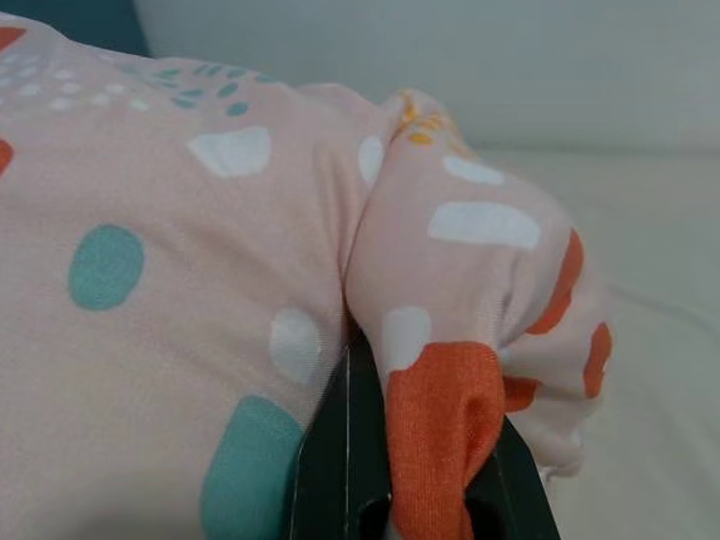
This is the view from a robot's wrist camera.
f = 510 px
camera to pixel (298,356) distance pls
Estimated at 9 cm.
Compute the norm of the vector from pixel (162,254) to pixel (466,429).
That's roughly 6 cm.
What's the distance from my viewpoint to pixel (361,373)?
Pixel (361,373) sits about 8 cm away.
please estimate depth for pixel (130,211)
Depth: 9 cm.
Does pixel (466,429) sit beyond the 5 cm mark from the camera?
yes
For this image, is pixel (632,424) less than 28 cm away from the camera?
no
